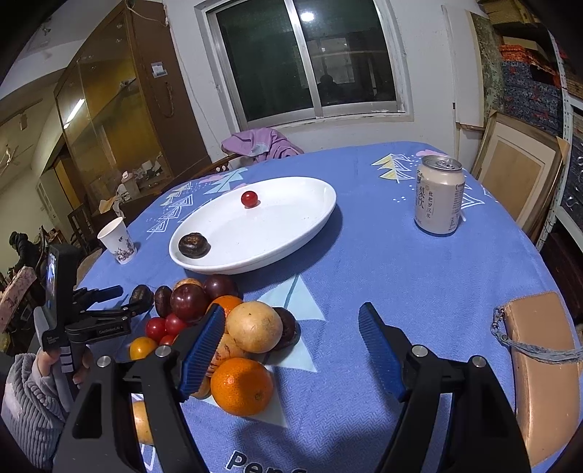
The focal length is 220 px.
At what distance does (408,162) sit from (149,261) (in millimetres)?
561

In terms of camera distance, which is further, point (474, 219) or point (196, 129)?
point (196, 129)

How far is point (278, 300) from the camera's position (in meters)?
0.232

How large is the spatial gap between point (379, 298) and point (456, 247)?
0.127 metres

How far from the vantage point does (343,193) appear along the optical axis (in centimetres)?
37.4

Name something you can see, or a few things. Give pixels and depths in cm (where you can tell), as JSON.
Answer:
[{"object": "orange", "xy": [242, 386], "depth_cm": 12.7}, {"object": "drink can", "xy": [439, 195], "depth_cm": 21.1}, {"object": "brown pouch", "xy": [542, 367]}]

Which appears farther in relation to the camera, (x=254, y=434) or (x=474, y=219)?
(x=474, y=219)

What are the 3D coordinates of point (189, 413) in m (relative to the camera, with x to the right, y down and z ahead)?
(-0.093, 0.149, 0.145)

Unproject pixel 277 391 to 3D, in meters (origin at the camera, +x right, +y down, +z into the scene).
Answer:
(-0.012, 0.116, 0.155)

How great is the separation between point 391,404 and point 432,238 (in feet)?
0.671

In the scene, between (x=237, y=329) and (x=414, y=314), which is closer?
(x=237, y=329)

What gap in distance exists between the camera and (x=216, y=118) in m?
1.264

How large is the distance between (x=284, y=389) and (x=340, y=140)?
1375mm

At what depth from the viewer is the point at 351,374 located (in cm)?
15.3

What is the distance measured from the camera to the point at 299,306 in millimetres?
220

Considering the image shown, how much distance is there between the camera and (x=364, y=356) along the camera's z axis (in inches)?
6.42

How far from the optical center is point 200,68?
1022mm

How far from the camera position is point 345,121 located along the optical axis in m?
1.175
